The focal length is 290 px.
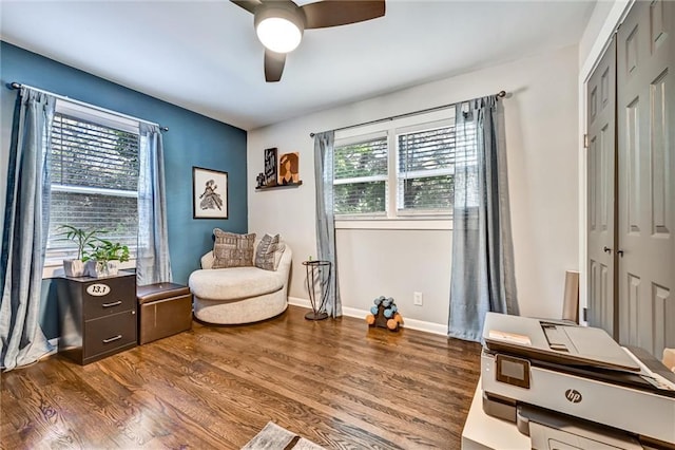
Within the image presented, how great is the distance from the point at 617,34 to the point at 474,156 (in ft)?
3.80

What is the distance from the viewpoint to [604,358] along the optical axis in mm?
682

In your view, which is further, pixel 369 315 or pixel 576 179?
pixel 369 315

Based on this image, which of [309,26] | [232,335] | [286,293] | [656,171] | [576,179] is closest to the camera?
[656,171]

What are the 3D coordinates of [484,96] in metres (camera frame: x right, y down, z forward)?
(1.31, -1.14, 2.57)

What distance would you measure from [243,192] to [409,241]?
2.58 meters

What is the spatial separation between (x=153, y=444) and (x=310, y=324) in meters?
1.79

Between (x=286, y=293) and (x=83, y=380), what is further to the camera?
(x=286, y=293)

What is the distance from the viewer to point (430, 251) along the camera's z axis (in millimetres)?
2867

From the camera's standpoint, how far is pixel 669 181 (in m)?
1.01

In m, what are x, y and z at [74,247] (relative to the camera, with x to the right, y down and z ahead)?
(-2.36, 0.20, 2.58)

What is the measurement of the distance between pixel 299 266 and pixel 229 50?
247 centimetres

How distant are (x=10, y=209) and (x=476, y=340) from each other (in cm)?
389

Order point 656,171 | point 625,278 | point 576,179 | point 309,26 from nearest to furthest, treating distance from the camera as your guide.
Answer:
1. point 656,171
2. point 625,278
3. point 309,26
4. point 576,179

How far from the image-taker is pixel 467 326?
103 inches

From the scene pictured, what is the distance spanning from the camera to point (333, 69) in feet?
8.44

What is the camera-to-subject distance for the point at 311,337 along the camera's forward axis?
108 inches

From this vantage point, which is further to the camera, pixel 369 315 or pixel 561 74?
pixel 369 315

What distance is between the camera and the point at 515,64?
247cm

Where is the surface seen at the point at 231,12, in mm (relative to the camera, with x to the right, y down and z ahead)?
(-690, -1384, 1873)

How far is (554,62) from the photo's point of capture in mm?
2338

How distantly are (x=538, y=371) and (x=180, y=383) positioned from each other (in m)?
2.10

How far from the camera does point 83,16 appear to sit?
1912mm
